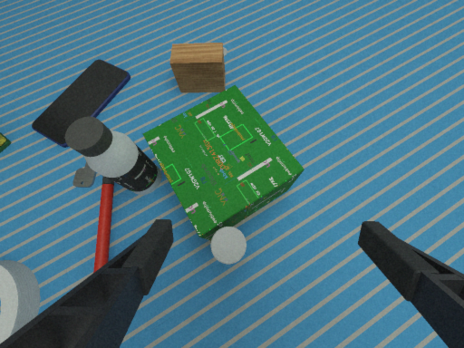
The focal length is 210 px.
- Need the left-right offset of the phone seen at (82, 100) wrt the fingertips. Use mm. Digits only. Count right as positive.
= -242
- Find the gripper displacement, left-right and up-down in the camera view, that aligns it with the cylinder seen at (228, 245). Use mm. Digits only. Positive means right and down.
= [-19, 47]
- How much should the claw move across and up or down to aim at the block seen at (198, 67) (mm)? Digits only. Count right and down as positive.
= [-65, -103]
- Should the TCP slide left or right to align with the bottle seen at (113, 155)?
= left
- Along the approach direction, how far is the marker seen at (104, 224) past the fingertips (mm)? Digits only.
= 120
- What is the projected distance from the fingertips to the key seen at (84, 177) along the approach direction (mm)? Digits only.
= 164
